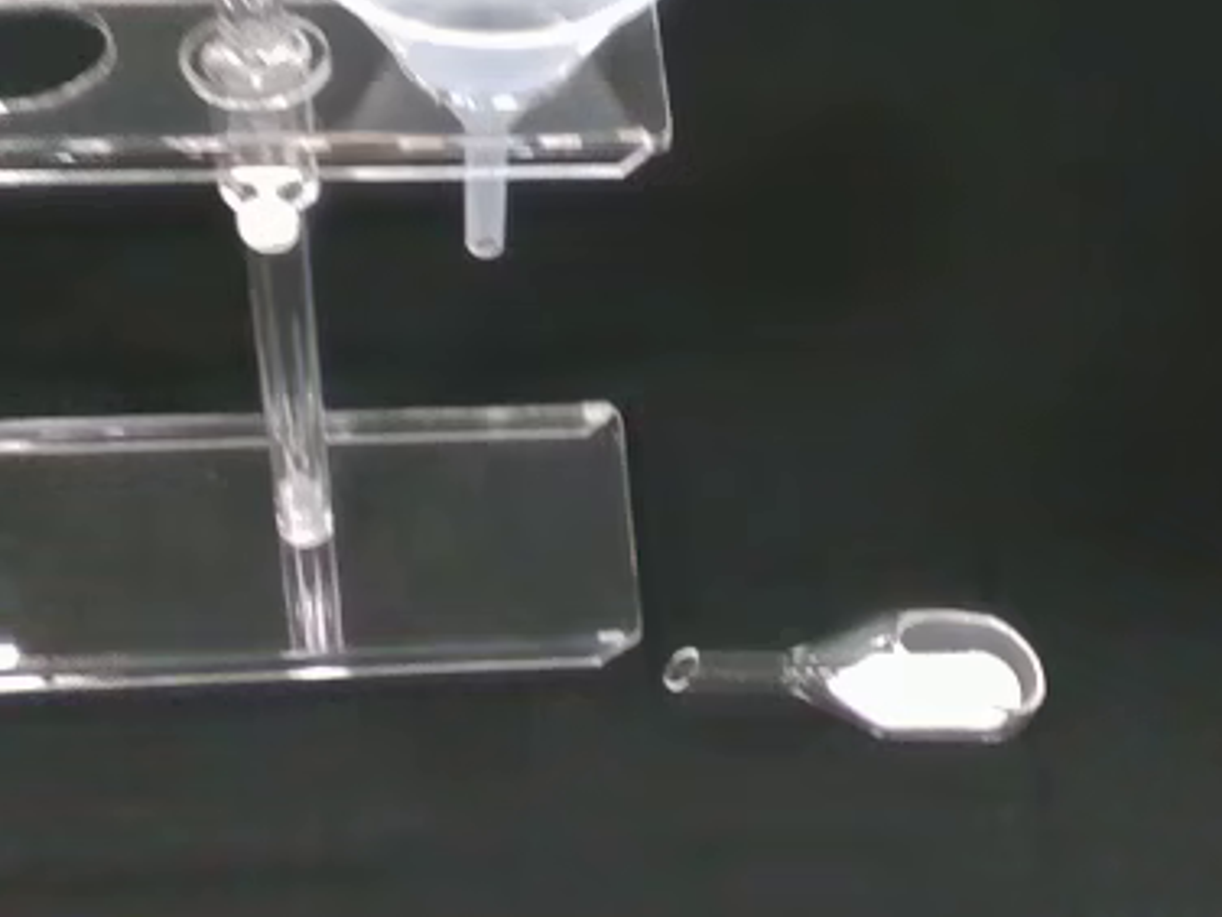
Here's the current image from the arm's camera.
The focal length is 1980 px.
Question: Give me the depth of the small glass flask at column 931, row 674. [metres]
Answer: Maybe 0.572 m.

